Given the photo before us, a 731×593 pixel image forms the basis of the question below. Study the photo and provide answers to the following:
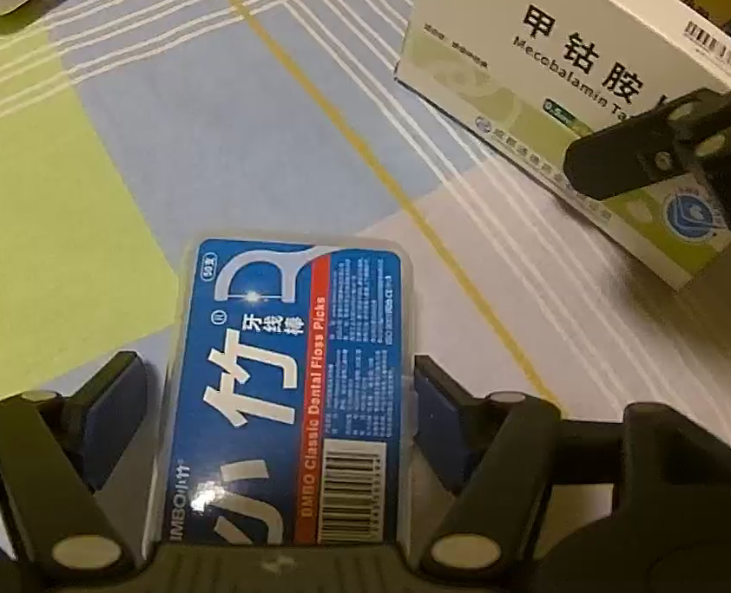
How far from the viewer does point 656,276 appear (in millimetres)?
196

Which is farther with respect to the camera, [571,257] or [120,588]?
[571,257]

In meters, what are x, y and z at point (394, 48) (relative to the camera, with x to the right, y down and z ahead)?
(0.012, -0.089, 0.221)

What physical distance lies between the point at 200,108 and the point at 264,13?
5.1 centimetres

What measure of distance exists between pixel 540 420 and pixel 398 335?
59mm

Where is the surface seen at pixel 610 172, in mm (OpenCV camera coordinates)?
(65, -31, 160)

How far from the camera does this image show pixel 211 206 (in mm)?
187

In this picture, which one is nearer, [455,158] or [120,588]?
[120,588]

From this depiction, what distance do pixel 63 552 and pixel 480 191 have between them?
0.167 m

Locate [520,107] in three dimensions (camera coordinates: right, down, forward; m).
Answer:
(0.048, -0.056, 0.185)

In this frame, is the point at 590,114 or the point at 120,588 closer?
the point at 120,588

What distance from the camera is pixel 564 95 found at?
0.170m

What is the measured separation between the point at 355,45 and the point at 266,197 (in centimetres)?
7.1

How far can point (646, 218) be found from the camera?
7.02 inches

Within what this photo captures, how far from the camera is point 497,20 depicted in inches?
6.58

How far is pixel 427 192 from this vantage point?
0.198m

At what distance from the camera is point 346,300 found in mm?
153

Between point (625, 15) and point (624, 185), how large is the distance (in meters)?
0.044

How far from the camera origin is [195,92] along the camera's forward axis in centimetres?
20.2

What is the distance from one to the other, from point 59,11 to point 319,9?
10.1 cm

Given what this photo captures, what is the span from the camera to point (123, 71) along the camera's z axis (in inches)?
7.92
